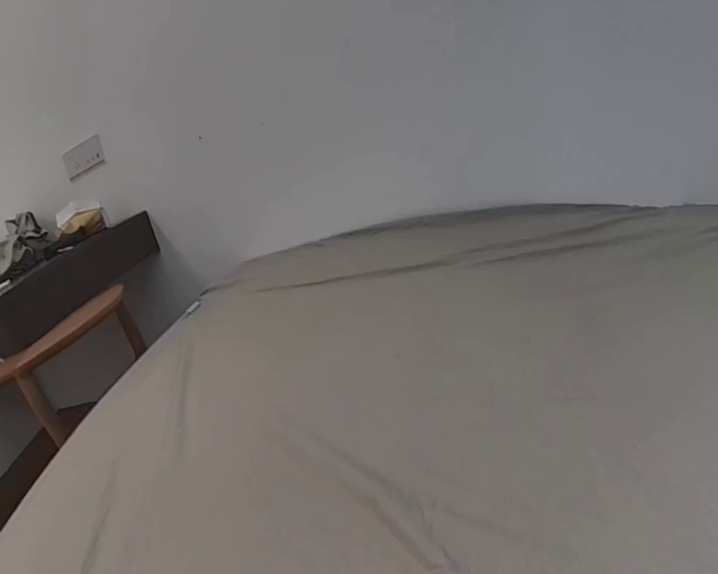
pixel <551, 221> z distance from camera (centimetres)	99.5
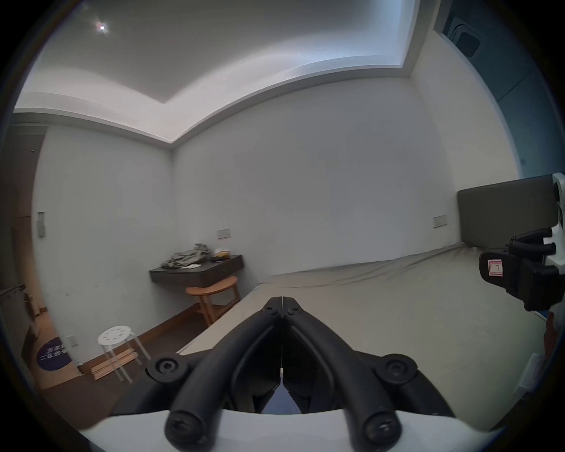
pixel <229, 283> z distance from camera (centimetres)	121.3
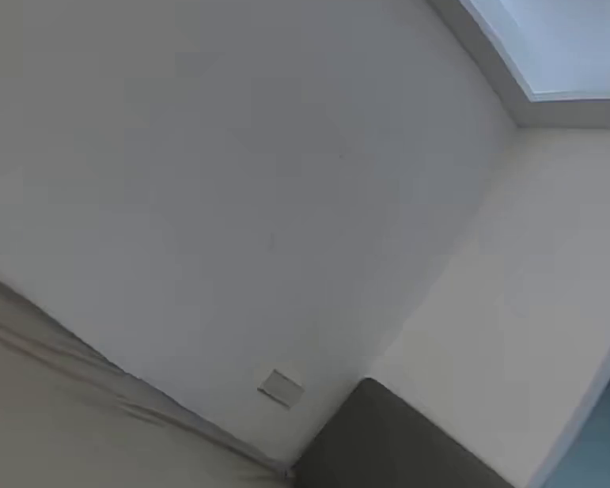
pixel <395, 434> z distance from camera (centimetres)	147.7
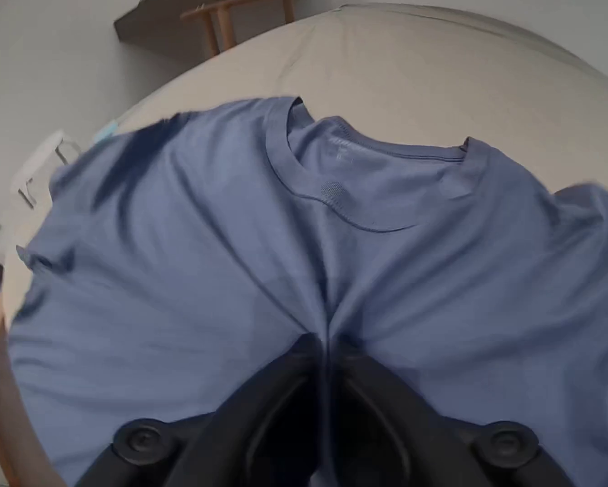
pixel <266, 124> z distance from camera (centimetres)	19.9
